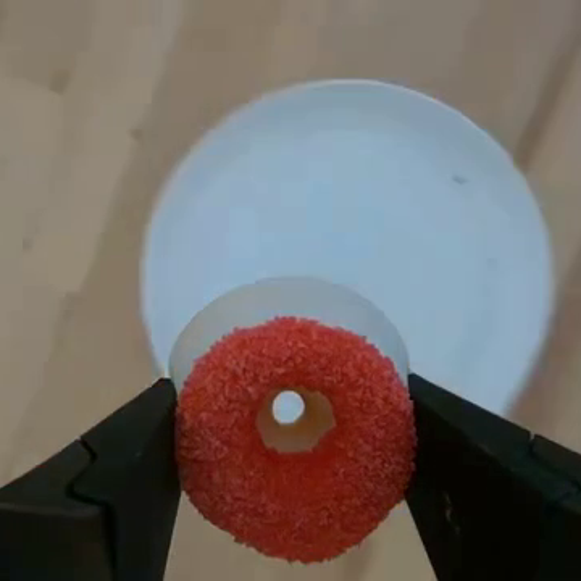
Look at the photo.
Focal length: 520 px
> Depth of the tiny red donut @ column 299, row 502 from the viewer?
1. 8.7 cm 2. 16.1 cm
1. 8.7 cm
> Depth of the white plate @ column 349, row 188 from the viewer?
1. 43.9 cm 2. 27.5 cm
2. 27.5 cm
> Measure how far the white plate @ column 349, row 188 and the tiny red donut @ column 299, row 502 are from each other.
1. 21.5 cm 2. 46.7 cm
1. 21.5 cm
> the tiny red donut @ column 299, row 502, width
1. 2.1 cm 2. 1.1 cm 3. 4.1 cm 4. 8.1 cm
3. 4.1 cm
